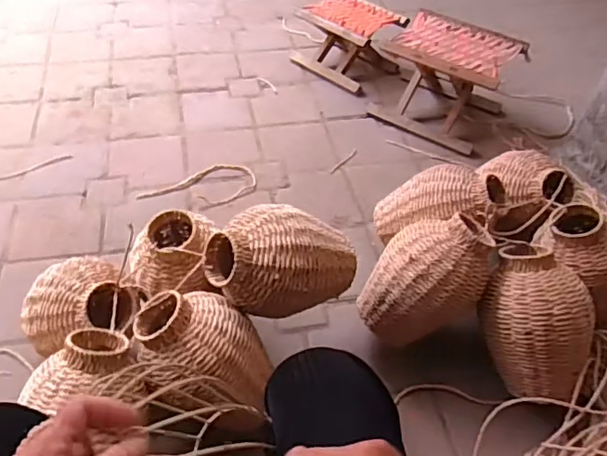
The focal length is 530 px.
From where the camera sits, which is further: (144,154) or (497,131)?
(497,131)

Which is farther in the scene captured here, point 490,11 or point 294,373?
point 490,11

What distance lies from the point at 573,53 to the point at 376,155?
1.032 metres

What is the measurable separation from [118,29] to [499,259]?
157.0cm

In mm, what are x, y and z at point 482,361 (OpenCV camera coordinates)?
(338, 253, 1042)

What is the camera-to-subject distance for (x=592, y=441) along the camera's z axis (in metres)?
0.883

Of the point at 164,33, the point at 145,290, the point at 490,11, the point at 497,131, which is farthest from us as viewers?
the point at 490,11

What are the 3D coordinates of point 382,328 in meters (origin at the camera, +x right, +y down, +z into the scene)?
(0.143, 0.183, 0.987)

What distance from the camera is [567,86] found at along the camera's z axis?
1.798m

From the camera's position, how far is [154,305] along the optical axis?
2.554 feet

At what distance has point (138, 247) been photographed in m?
0.864

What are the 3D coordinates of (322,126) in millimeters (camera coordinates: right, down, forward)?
(53, -297, 1540)

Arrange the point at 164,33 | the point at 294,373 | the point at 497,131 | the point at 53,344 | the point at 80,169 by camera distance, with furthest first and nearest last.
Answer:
the point at 164,33, the point at 497,131, the point at 80,169, the point at 53,344, the point at 294,373

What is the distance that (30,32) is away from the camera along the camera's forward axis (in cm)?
180.4

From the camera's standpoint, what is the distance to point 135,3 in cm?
201.3

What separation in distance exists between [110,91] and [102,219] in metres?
0.555

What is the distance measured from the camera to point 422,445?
929mm

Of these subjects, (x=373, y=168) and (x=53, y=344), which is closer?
(x=53, y=344)

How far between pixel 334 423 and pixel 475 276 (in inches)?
21.24

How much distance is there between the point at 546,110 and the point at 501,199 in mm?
752

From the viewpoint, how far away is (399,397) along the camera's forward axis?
38.30 inches

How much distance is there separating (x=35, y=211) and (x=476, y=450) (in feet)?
3.474

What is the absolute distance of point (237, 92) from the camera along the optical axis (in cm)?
162.5
